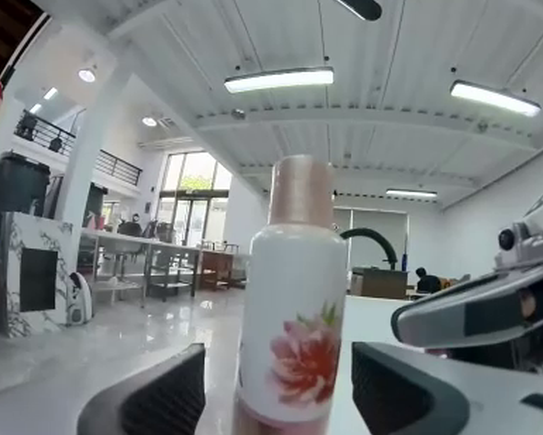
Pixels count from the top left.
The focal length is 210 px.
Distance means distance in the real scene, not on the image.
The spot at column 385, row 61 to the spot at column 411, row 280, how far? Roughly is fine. 494 cm
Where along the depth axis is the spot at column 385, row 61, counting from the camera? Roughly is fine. 197 cm
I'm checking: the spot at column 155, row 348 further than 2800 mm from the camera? No
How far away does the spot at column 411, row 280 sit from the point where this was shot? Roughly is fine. 471 cm
